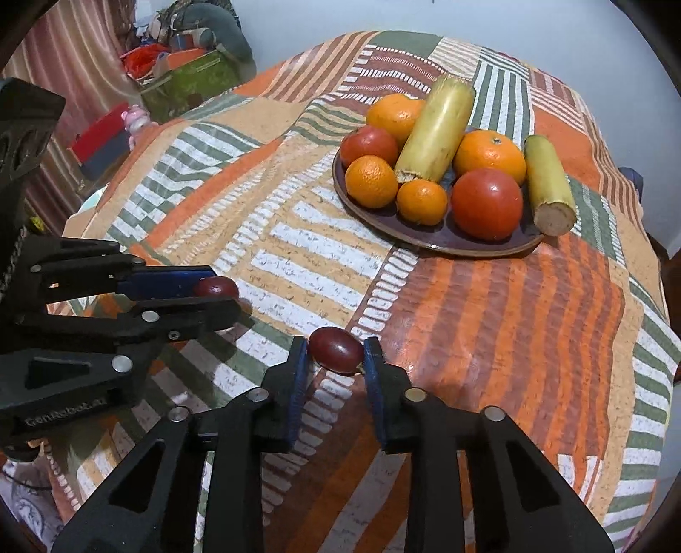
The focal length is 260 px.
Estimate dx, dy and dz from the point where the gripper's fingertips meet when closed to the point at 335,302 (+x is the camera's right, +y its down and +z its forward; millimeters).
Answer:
(0, -25, 14)

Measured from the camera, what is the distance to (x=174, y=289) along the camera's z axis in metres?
0.123

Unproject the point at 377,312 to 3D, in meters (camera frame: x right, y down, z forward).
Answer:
(0.024, 0.016, 0.137)

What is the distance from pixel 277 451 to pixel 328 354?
52mm

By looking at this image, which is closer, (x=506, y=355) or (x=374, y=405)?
(x=374, y=405)

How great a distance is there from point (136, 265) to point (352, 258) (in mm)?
125

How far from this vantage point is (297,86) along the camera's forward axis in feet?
1.112

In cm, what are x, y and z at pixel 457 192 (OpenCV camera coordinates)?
(8.0, -5.7, 14.7)

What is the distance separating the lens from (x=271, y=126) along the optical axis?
0.957 feet

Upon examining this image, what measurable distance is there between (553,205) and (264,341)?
0.191m

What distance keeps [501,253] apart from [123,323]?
7.61 inches

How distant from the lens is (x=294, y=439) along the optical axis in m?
0.069

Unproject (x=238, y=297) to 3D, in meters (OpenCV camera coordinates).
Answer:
(-0.049, 0.008, 0.131)

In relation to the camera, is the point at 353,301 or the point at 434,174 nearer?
the point at 353,301

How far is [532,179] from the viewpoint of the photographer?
137mm

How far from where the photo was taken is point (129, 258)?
0.110 meters

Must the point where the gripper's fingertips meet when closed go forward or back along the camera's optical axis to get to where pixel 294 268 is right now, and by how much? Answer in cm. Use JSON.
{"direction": "forward", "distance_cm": 2.9}

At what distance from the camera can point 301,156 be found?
22.9 cm

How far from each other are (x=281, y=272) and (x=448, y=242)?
0.346 feet

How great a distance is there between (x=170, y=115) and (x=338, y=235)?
5.015ft

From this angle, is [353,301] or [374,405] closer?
[374,405]

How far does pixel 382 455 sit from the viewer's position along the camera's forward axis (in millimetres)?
93

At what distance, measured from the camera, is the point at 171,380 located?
11.7 centimetres

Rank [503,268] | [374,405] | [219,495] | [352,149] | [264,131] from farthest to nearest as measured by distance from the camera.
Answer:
[264,131]
[352,149]
[503,268]
[374,405]
[219,495]

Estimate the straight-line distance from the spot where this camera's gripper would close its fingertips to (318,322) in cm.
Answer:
1.9

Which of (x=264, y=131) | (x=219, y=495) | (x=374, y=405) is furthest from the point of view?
(x=264, y=131)

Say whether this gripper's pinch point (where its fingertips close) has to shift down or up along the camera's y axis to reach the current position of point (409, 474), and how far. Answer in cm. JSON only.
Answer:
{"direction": "down", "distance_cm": 4.3}
